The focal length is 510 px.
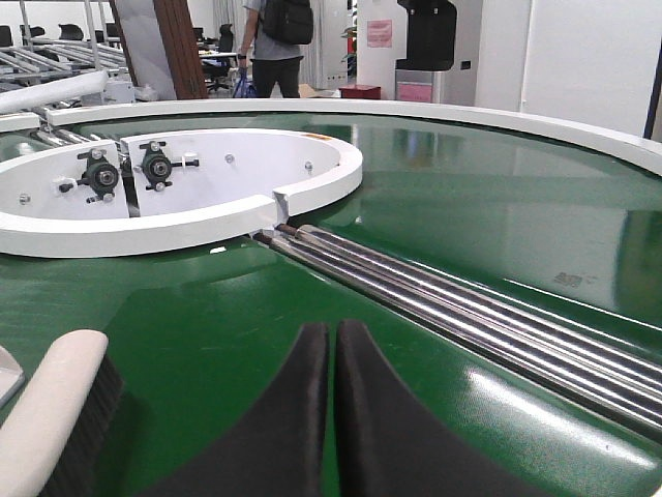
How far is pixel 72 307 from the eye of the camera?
49.9cm

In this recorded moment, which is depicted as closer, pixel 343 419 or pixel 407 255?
pixel 343 419

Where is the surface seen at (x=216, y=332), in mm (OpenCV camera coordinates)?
(-99, 88, 450)

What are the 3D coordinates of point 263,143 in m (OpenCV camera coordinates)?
(-0.144, -0.195, 1.115)

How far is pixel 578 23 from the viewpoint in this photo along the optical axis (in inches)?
126.03

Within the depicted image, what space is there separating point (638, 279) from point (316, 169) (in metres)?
0.639

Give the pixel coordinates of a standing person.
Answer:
[267, 42]

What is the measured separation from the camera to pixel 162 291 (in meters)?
0.523

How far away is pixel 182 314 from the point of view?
481 mm

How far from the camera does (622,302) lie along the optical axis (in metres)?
0.487

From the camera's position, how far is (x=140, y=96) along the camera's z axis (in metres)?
2.107

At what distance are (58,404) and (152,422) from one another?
3.09 inches

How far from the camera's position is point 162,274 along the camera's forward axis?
1.835 ft

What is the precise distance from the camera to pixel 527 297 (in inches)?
19.73

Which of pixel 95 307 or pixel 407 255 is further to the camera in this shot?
pixel 407 255

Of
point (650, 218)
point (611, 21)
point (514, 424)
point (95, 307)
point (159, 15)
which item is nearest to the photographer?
point (514, 424)

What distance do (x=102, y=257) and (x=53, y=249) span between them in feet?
0.180

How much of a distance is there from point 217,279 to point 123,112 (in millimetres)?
1189
